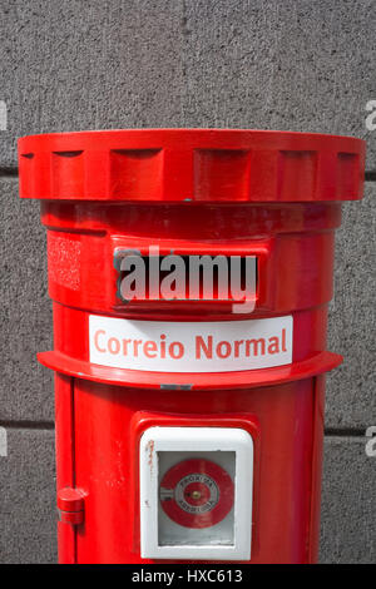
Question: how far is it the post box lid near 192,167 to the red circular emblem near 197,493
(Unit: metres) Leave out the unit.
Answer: 0.468

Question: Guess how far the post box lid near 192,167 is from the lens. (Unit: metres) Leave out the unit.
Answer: 1.075

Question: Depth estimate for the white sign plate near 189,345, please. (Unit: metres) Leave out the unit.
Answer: 1.148

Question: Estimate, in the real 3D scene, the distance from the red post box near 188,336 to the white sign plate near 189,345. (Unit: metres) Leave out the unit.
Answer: 0.013

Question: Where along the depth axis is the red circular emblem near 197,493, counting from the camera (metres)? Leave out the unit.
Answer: 1.188

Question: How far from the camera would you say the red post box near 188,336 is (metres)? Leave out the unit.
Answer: 1.145

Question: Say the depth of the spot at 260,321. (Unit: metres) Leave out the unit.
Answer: 1.162

